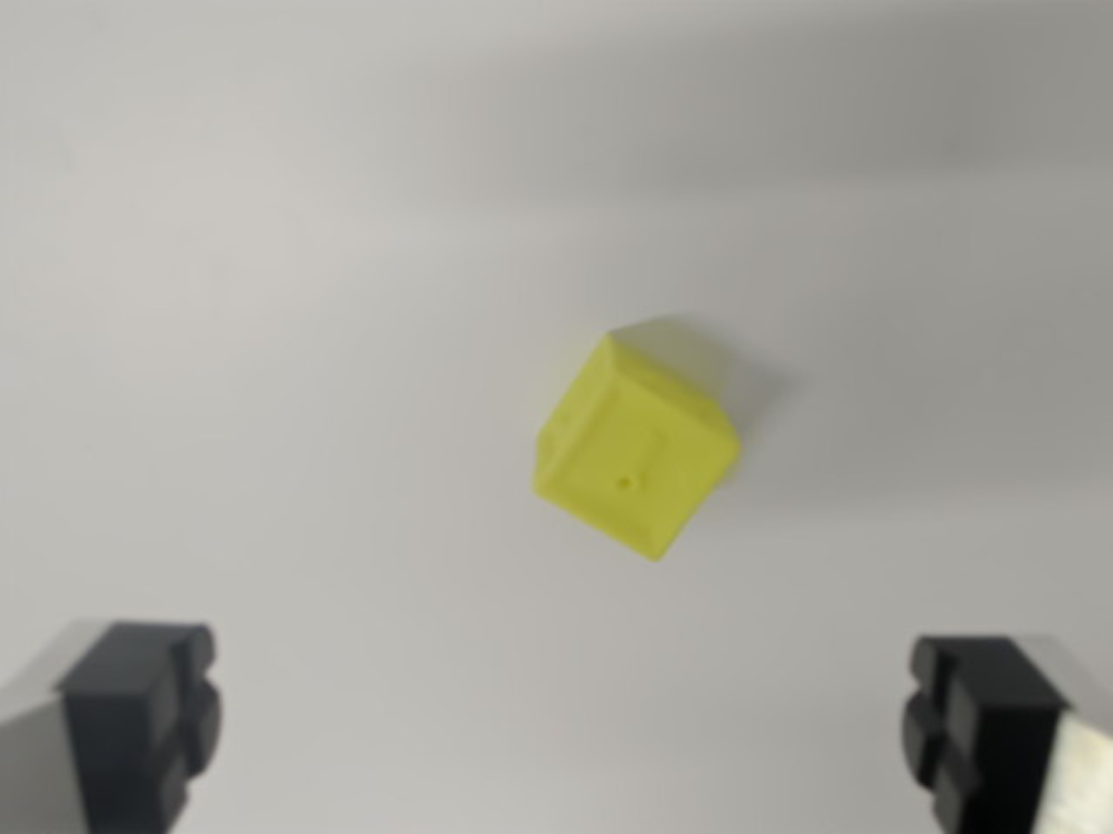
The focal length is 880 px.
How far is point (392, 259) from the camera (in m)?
0.34
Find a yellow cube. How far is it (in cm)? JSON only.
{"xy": [635, 443], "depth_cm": 30.3}
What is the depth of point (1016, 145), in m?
0.33
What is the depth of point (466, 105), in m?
0.32
